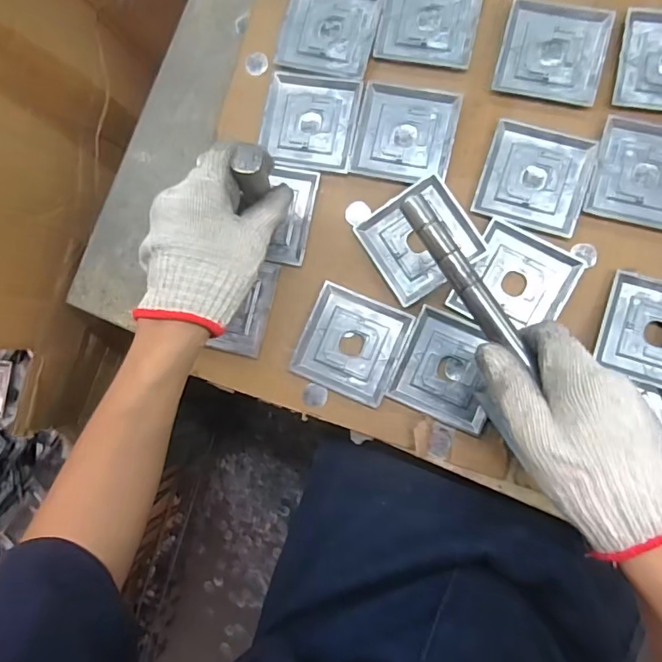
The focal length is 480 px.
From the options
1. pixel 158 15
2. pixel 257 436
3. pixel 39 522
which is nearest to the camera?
pixel 39 522

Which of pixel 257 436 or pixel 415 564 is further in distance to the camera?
pixel 257 436

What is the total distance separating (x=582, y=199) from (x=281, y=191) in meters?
0.263

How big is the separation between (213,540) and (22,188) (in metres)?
0.923

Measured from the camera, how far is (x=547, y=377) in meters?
0.298

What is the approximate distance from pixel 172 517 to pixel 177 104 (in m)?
0.828

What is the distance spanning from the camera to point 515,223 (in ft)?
1.406

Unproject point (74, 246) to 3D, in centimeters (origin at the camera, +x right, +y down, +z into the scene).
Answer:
(-27.8, -9.2, 52.0)

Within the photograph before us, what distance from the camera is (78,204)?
0.582m

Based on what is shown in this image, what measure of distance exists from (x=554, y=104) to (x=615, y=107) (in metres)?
0.052

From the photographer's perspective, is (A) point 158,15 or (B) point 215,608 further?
(B) point 215,608

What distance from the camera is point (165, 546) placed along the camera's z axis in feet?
3.292

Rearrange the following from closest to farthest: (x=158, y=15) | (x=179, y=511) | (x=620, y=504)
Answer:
(x=620, y=504)
(x=158, y=15)
(x=179, y=511)

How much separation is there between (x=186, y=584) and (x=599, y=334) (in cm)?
110.4

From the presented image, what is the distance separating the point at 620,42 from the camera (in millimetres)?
427

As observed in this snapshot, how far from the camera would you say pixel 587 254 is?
419 millimetres

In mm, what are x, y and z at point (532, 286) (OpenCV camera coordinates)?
(177, -39, 423)

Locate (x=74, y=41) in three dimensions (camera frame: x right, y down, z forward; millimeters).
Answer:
(-292, -330, 548)

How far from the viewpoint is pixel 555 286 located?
0.420m

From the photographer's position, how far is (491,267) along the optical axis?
1.408 feet

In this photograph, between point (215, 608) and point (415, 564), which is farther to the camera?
point (215, 608)

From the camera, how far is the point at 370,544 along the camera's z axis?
45.1cm

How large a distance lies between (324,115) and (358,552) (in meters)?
0.414
